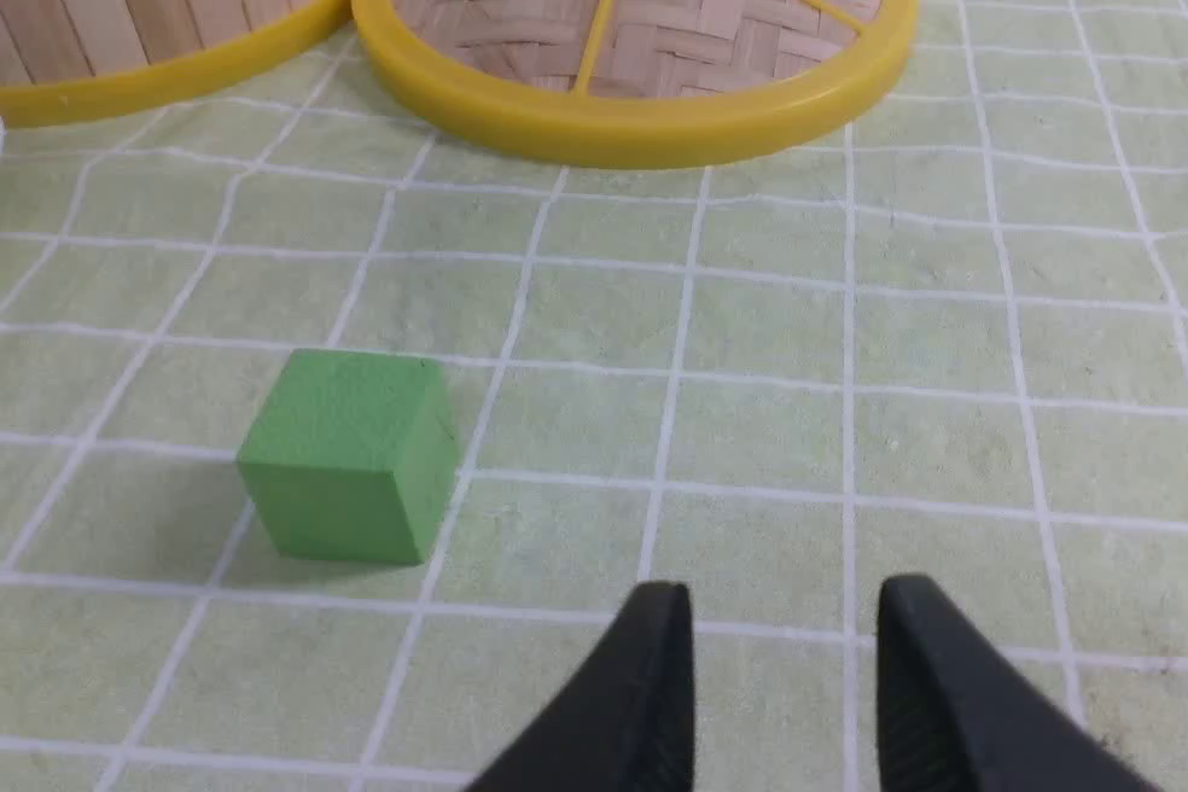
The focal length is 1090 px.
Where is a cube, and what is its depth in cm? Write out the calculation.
Position in the image: (348, 454)
Endpoints: (240, 449), (458, 464)
Size in pixels = √((458 - 240)² + (464 - 449)²) = 219 px
True size ≈ 5.1 cm
Distance = focal length · true size / size in pixels = 1090 · 5.1 / 219 = 25.4 cm
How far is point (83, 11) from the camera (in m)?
0.360
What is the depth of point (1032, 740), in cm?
8.2
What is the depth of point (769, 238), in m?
0.343
